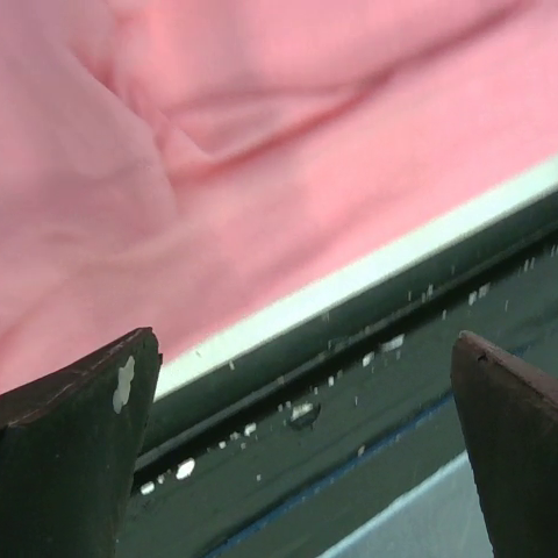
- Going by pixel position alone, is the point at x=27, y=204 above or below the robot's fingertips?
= Above
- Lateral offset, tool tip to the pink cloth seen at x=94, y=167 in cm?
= 7.1 to the left
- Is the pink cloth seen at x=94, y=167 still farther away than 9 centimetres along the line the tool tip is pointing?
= Nope
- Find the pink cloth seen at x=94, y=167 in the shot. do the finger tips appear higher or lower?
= Lower
